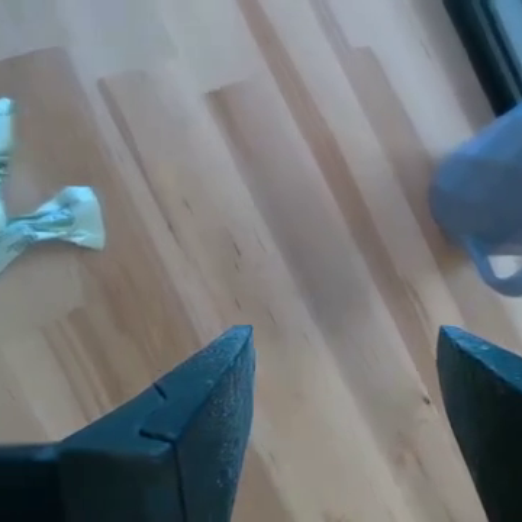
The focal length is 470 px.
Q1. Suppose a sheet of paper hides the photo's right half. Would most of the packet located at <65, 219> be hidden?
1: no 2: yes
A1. 1

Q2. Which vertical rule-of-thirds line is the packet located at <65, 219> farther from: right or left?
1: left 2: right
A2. 2

